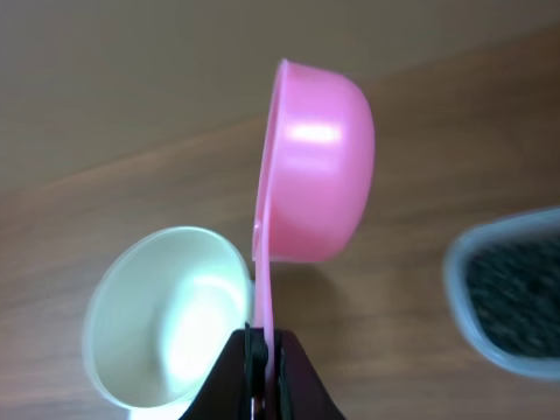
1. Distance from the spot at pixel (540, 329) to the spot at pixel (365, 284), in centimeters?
15.4 cm
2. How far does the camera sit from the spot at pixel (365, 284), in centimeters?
39.8 cm
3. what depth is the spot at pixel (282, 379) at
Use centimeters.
6.8 cm
